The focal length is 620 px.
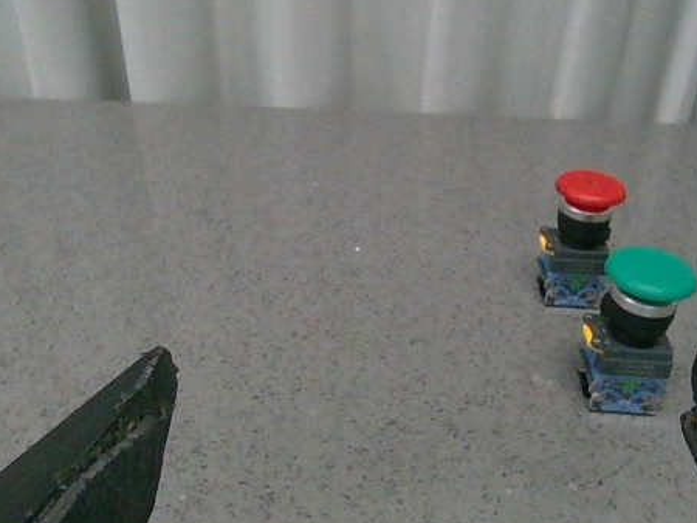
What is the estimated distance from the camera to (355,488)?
10.36 inches

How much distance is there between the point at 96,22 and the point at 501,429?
61.2cm

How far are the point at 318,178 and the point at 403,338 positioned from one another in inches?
8.57

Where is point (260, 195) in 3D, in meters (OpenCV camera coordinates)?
(-0.069, -0.053, 0.494)

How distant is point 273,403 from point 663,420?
0.615ft

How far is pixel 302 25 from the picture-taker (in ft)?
2.05

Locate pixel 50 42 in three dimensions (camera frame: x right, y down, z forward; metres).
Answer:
(-0.316, -0.232, 0.649)

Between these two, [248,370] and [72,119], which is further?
[72,119]

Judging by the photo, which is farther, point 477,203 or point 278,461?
point 477,203

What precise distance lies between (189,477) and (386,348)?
12.0 centimetres

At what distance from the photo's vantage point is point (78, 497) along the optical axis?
0.239 ft

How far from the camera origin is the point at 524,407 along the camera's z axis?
0.987ft

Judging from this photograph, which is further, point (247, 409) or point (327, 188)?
point (327, 188)

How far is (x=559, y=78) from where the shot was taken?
64.1cm

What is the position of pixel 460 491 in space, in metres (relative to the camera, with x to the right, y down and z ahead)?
(0.047, 0.096, 0.261)

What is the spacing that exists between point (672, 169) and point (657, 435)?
0.34 meters

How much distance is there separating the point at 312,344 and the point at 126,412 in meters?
0.26

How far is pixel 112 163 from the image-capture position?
54.6 centimetres

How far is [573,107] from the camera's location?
65.5 cm

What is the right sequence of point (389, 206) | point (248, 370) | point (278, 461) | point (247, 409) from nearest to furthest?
point (278, 461) → point (247, 409) → point (248, 370) → point (389, 206)

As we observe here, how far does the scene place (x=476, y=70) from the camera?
0.65 metres

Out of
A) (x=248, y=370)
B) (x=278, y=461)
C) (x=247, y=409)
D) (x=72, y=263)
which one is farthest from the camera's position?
(x=72, y=263)

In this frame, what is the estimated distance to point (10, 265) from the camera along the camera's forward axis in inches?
16.03
